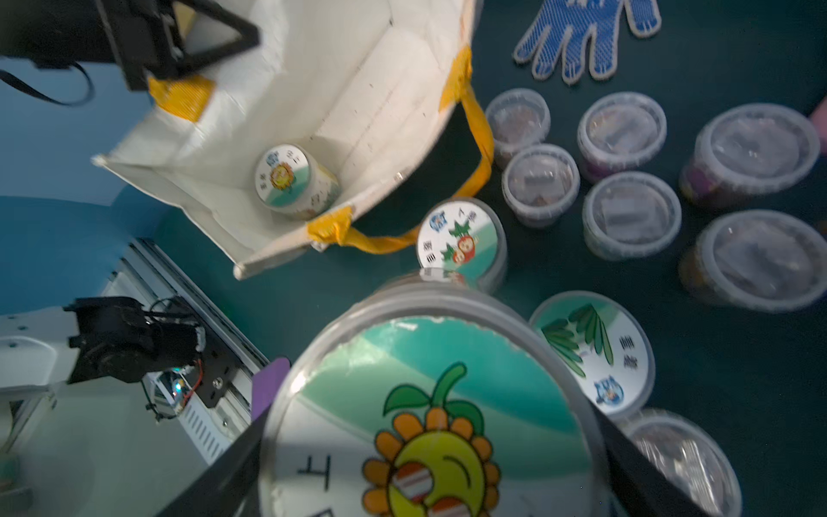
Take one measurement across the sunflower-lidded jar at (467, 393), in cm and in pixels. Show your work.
Actual size ≈ 7.1 cm
Edges: (279, 393), (579, 393)
Apparent size = 579 - 279 = 300 px
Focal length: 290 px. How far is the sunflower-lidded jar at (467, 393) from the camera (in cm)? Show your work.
Distance from the camera = focal length · actual size / apparent size = 290 · 7.1 / 300 = 6.9 cm
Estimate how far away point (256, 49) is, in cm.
28.0
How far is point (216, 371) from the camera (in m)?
0.419
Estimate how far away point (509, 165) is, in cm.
29.0
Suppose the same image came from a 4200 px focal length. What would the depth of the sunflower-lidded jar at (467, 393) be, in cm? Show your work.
Distance from the camera = focal length · actual size / apparent size = 4200 · 7.1 / 300 = 99.4 cm
